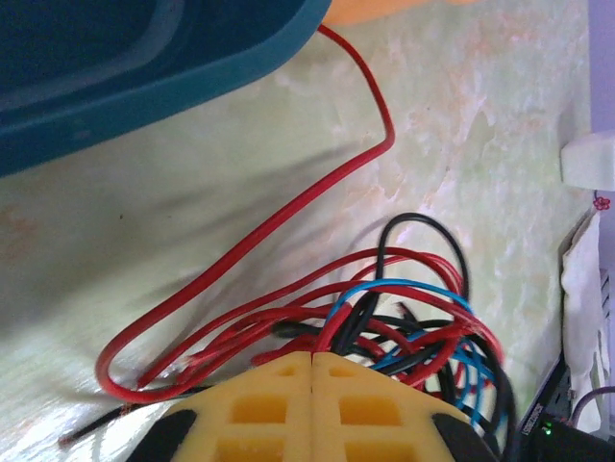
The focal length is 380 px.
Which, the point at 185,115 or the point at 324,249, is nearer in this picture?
the point at 185,115

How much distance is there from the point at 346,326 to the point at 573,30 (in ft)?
1.447

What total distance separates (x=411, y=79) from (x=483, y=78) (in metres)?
0.090

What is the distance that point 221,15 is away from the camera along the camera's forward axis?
0.342 feet

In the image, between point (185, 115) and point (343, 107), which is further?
point (343, 107)

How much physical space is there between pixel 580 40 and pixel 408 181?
349mm

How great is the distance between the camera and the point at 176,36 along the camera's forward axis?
11.7cm

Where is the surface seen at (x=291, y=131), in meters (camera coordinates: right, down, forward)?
(-0.007, -0.042, 0.160)

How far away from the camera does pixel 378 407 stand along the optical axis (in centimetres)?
6.9

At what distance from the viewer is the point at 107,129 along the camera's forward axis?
2.16 inches

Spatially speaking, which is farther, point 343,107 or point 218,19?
point 343,107

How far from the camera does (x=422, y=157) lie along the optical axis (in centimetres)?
22.4

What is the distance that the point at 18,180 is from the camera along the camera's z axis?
0.101 metres

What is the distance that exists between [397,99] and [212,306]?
145 mm

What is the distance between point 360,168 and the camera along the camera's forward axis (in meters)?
0.190

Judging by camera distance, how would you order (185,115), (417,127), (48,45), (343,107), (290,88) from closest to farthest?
(48,45), (185,115), (290,88), (343,107), (417,127)

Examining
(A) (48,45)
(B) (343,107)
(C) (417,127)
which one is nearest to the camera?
(A) (48,45)

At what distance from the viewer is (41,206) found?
0.344ft

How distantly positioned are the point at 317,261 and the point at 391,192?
2.48 inches

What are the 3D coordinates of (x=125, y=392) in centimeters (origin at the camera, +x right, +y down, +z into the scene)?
(-5.8, 5.1, 11.9)

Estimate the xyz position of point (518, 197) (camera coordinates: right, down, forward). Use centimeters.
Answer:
(18.1, -2.8, 32.2)

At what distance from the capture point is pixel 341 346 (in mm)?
117
